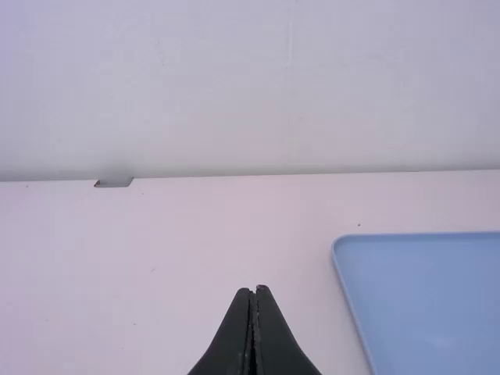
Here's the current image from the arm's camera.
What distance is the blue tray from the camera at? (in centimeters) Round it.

32

